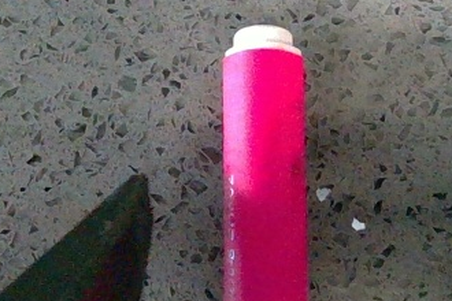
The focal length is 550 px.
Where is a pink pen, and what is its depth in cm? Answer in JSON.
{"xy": [265, 74], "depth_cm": 9.8}
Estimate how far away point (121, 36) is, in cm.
11.8
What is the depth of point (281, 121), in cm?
9.8
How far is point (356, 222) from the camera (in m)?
0.106
